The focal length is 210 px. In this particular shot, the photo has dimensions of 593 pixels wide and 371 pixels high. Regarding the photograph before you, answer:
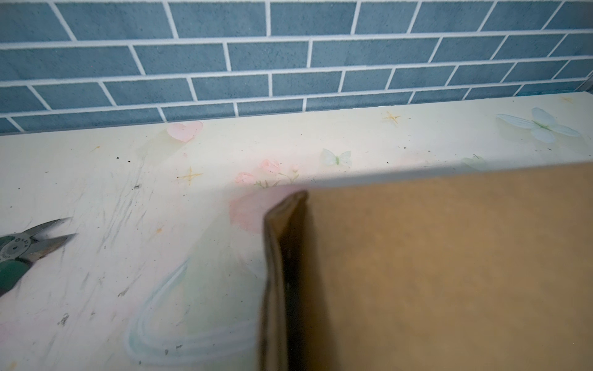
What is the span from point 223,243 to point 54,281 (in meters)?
0.151

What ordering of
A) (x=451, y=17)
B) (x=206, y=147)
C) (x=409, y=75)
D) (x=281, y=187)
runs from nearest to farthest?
(x=281, y=187), (x=206, y=147), (x=451, y=17), (x=409, y=75)

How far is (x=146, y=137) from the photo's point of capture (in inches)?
12.12

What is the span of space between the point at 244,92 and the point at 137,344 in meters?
0.340

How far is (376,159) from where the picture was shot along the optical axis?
0.294 meters

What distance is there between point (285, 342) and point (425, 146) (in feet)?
1.117

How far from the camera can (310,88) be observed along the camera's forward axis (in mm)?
367

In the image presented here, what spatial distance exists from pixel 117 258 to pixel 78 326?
0.181 ft

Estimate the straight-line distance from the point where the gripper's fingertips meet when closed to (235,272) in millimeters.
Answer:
114

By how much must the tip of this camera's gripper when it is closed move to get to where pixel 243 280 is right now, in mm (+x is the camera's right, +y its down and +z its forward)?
(-41, 16, 98)

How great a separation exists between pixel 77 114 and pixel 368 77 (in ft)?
1.608

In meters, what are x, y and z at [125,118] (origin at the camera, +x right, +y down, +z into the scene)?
(-0.276, -0.134, 0.352)

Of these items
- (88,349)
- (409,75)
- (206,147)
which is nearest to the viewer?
(88,349)

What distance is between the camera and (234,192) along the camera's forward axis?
0.827 ft

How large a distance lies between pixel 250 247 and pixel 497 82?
57.6 centimetres

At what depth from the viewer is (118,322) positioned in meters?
0.171

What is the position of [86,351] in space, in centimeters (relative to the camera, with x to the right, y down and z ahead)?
(-15.6, 10.7, 15.9)

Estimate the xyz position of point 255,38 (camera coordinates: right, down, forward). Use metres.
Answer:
(-0.047, -0.220, 0.299)

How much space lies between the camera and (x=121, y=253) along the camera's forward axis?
0.671ft

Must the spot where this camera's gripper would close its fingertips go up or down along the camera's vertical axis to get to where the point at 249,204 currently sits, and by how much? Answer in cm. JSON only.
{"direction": "up", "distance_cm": 4.9}

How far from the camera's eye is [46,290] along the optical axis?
0.602 feet

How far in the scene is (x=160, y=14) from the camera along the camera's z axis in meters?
0.264

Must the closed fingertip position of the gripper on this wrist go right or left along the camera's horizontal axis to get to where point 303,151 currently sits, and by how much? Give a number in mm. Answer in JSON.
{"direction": "right", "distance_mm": 22}

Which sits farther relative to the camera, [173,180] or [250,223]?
[173,180]

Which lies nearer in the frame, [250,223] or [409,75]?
[250,223]

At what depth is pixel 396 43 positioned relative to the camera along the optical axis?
335 millimetres

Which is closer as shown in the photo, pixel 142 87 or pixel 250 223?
pixel 250 223
